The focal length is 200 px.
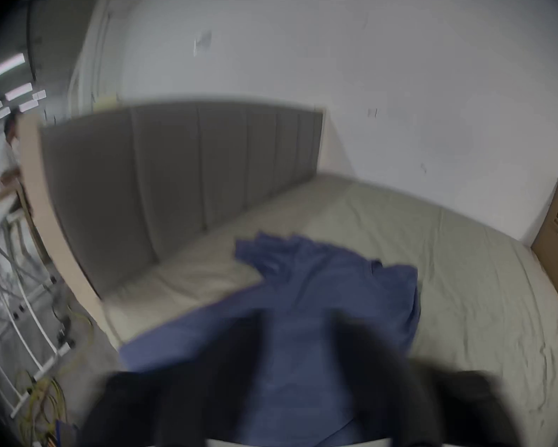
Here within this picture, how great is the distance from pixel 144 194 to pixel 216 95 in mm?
1375

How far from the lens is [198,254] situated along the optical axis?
1.401ft

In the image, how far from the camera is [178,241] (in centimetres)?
43.5

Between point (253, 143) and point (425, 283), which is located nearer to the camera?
point (425, 283)

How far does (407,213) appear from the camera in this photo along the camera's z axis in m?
0.671

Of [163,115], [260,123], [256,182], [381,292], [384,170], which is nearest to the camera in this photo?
[163,115]

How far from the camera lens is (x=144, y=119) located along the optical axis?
27.0 centimetres

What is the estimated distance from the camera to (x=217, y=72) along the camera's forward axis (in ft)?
3.981

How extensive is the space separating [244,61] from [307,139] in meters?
0.849

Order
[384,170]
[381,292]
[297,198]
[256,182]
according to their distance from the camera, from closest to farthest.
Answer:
[381,292]
[256,182]
[297,198]
[384,170]

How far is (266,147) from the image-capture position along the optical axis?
0.613 meters

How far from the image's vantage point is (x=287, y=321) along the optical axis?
28.9cm

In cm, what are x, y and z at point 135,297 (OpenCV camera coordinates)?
(-27.5, 13.6, 30.3)

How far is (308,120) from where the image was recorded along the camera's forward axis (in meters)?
0.792

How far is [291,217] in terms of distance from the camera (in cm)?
59.1

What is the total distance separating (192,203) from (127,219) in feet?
0.520

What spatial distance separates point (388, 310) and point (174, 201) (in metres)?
0.476

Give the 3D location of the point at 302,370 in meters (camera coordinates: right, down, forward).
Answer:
(0.026, 0.192, 0.217)

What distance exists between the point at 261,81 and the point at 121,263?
1.272 meters

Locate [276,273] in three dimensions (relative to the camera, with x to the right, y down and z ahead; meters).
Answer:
(-0.006, 0.099, 0.387)

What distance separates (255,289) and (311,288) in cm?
10.3

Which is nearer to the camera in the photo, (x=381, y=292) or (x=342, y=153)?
(x=381, y=292)

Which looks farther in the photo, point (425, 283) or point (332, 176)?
point (332, 176)
